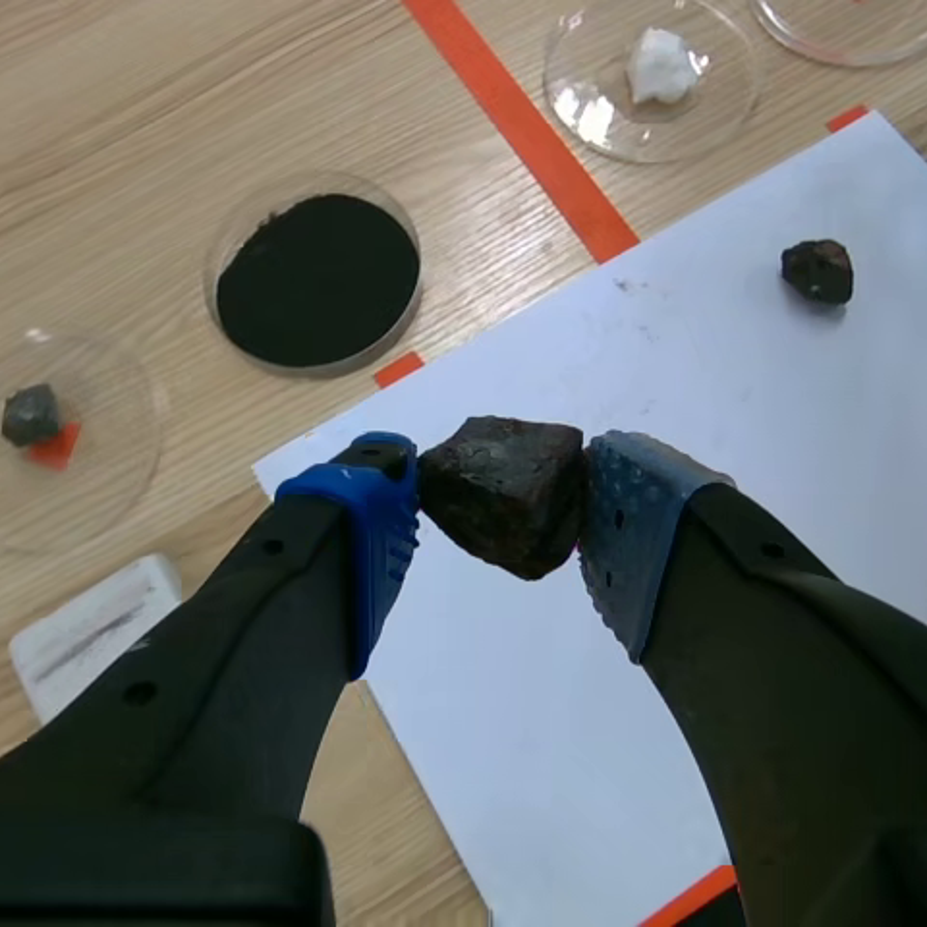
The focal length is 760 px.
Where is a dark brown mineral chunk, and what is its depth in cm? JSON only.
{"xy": [505, 487], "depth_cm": 13.3}
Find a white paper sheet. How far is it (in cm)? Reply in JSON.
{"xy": [777, 416], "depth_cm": 28.4}
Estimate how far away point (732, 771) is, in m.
0.103
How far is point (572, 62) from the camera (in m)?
0.336
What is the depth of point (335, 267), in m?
0.311
